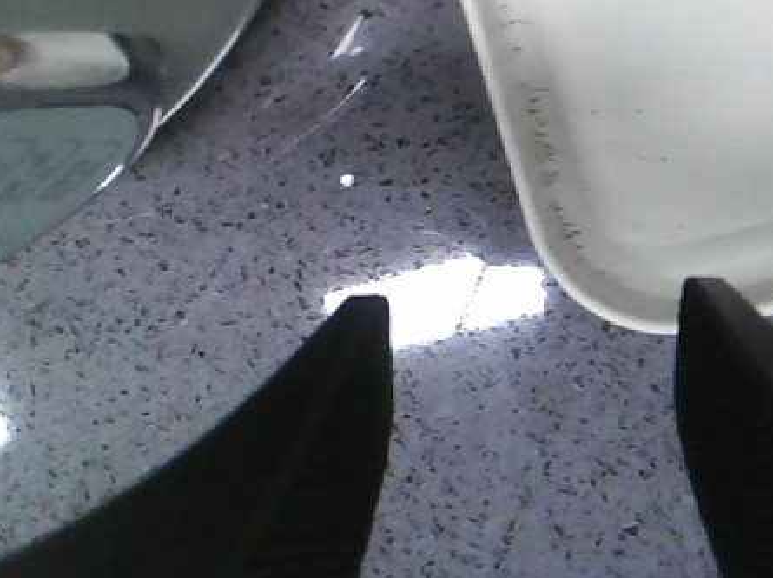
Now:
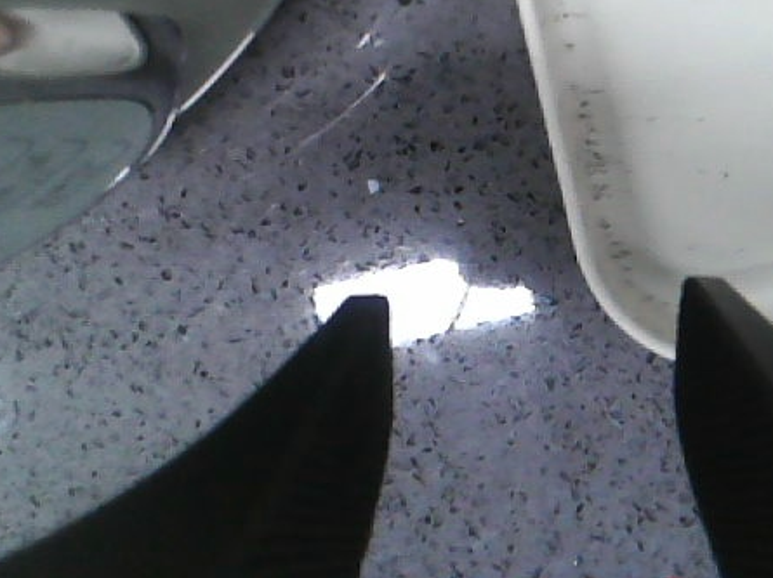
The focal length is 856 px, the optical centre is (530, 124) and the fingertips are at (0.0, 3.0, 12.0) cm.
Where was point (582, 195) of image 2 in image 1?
[534, 181]
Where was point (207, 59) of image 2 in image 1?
[187, 71]
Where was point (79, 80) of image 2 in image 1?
[72, 90]
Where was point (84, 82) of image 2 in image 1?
[77, 92]
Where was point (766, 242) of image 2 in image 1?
[705, 218]
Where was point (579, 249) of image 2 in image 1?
[532, 229]
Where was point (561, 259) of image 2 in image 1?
[521, 240]
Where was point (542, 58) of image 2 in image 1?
[490, 60]
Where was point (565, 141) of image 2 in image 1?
[515, 134]
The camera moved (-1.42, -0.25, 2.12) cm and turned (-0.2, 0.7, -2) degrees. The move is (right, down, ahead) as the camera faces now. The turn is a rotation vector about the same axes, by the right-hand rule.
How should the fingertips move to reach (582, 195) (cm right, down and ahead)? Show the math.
In image 1: (534, 181)
Lens distortion: small
Without the rotation = (534, 181) rotated by (0.2, -0.7, 2) degrees = (522, 178)
Shift in x = 522 - 582 = -60 px
Pixels from centre = 522 - 530 = -8 px
Depth = (focal length * move right - pixels from centre * move ahead) / shift = (856 * (-1.42) - (-8) * 2.12) / (-60) = (-1215.52 - (-16.96)) / (-60) = -1198.56 / (-60) = 20.0 cm
Right of the camera = (x - centre x) * depth / focal length = (582 - 530) * 20.0 / 856 = 1.2 cm
Down from the camera = (y - centre y) * depth / focal length = (195 - 124) * 20.0 / 856 = 1.7 cm
Offset = (right, down, depth) - fingertips = (1.2, 1.7, 20.0) - (0.0, 3.0, 12.0) = (1.2, -1.3, 8.0) cm
Would the fingertips close on that exact spot? no
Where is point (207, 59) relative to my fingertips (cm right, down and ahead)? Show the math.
In image 1: (187, 71)
Lens distortion: small
Without the rotation = (187, 71) rotated by (0.2, -0.7, 2) degrees = (177, 56)
Shift in x = 177 - 207 = -30 px
Pixels from centre = 177 - 530 = -353 px
Depth = (focal length * move right - pixels from centre * move ahead) / shift = (856 * (-1.42) - (-353) * 2.12) / (-30) = (-1215.52 - (-748.36)) / (-30) = -467.16 / (-30) = 15.6 cm
Right of the camera = (x - centre x) * depth / focal length = (207 - 530) * 15.6 / 856 = -5.9 cm
Down from the camera = (y - centre y) * depth / focal length = (59 - 124) * 15.6 / 856 = -1.2 cm
Offset = (right, down, depth) - fingertips = (-5.9, -1.2, 15.6) - (0.0, 3.0, 12.0) = (-5.9, -4.2, 3.6) cm
Would the fingertips close on that exact spot? no
